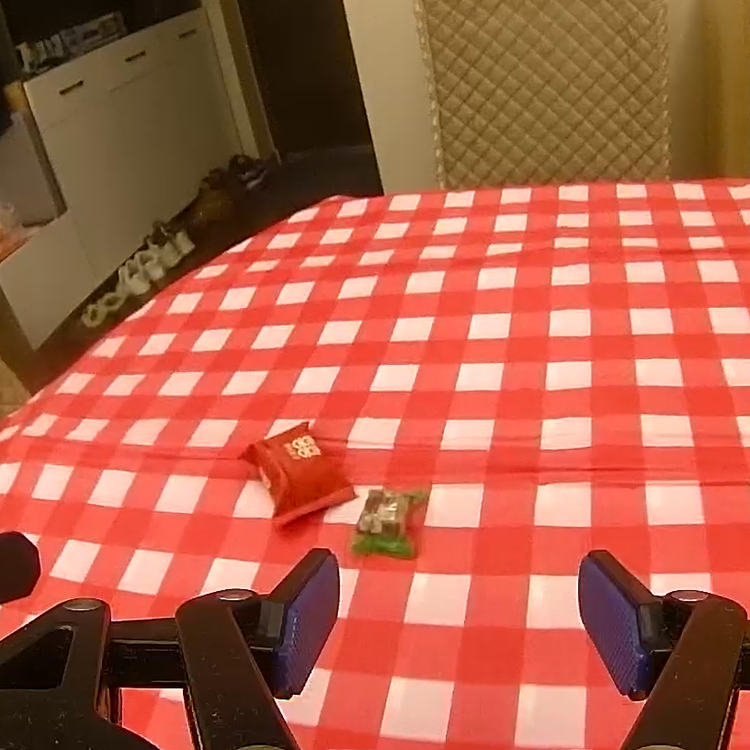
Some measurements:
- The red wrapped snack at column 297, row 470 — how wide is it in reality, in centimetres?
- Something like 4.3 cm.
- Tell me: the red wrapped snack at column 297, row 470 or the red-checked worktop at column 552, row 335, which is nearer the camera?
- Closer: the red wrapped snack
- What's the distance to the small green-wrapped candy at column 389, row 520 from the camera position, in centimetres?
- Depth: 32.7 cm.
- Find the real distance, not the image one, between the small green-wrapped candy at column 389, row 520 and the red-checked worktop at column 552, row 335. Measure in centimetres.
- Around 18.6 cm, point to point.
